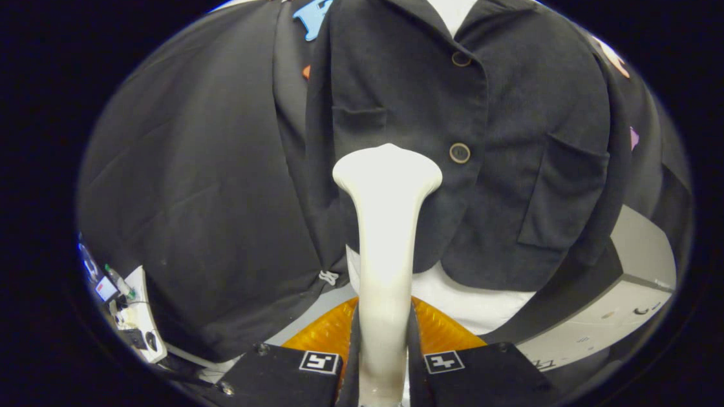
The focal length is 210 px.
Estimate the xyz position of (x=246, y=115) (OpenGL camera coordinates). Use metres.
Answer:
(-0.441, 0.381, -0.618)

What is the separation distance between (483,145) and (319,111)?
0.21 m

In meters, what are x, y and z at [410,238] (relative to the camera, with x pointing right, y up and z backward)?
(0.031, -0.026, -0.132)

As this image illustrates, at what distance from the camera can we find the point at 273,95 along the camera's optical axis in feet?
2.18

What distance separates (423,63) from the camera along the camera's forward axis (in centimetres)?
15.0

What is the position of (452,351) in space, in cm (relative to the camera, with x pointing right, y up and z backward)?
(3.4, -6.9, -5.6)

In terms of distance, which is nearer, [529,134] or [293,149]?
[529,134]

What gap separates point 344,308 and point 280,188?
82.7 centimetres

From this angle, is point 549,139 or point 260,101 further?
point 260,101

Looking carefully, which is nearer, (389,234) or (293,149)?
(389,234)

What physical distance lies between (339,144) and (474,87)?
0.538ft

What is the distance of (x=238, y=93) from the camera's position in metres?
0.55

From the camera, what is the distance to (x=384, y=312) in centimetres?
10.3

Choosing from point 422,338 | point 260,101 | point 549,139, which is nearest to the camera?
point 422,338

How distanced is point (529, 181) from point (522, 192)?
0.01 metres

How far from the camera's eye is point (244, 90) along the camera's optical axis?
558 mm

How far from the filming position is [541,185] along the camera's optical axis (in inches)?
5.75

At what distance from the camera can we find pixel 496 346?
5.1 centimetres

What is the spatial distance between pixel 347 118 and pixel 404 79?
80 millimetres

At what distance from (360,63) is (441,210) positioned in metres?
0.20

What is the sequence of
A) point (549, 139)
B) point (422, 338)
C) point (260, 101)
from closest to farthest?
point (422, 338)
point (549, 139)
point (260, 101)

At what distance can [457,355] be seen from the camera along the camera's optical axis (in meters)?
0.05

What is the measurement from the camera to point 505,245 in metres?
0.18
